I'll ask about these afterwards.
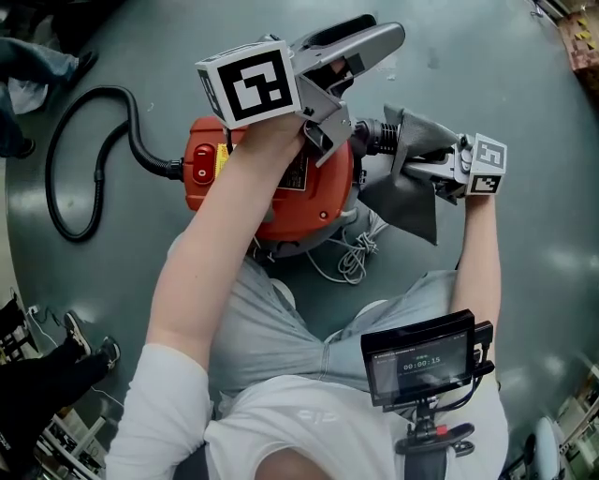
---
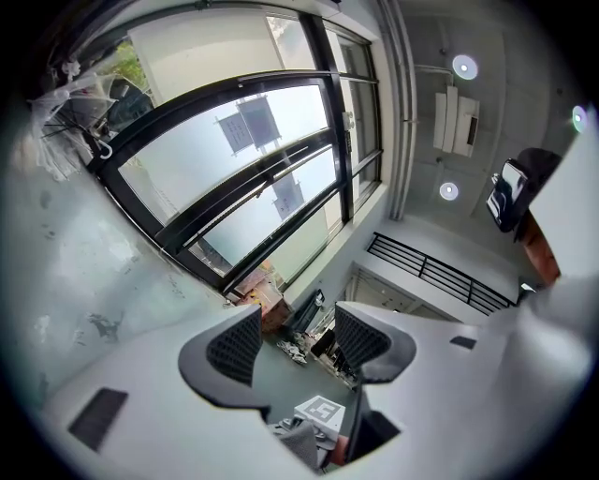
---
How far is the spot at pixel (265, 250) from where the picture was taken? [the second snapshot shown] 5.5 feet, roughly.
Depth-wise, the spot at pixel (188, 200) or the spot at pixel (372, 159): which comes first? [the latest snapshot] The spot at pixel (188, 200) is in front.
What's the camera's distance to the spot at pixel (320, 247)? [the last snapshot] The depth is 8.8 feet.
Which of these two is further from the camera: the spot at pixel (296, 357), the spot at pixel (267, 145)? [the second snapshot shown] The spot at pixel (296, 357), I'd say.
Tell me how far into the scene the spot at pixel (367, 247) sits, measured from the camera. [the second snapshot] 12.6 feet or so.
